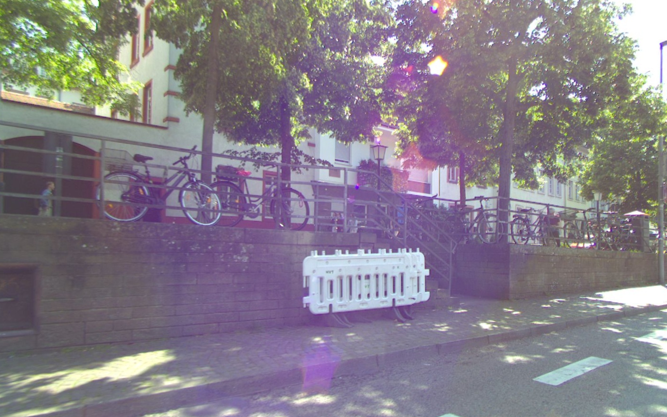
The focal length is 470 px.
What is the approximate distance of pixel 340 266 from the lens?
7.07 m

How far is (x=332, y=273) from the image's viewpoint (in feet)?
23.0

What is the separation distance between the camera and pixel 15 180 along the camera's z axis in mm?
16342

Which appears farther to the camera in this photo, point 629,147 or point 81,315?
point 629,147

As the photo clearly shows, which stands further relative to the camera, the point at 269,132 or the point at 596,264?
the point at 269,132

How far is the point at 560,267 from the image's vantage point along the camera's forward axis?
11224mm

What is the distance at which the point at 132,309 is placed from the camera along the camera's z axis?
5787 mm

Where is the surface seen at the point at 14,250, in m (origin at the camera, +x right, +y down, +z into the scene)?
(-3.51, 0.44, 5.16)

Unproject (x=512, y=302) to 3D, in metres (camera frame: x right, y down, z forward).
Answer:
(3.60, 1.83, 9.41)

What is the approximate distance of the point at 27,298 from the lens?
17.6ft

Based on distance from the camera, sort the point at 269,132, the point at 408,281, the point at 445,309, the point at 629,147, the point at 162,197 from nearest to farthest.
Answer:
the point at 162,197 → the point at 408,281 → the point at 445,309 → the point at 269,132 → the point at 629,147

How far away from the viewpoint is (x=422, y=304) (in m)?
8.58

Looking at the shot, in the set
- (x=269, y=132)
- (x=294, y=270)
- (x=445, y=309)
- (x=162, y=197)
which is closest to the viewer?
(x=162, y=197)

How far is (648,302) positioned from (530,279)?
2.27 m

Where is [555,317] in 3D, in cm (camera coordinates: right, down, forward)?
(372, 174, 782)

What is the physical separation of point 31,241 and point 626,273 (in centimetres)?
1396

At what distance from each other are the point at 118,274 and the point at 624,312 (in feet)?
28.4

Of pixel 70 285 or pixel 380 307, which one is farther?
pixel 380 307

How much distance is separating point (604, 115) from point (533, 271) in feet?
19.0

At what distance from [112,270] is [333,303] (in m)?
3.03

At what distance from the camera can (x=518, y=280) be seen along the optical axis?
33.7 ft

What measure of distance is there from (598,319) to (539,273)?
2.59 meters

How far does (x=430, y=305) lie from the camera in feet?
28.5
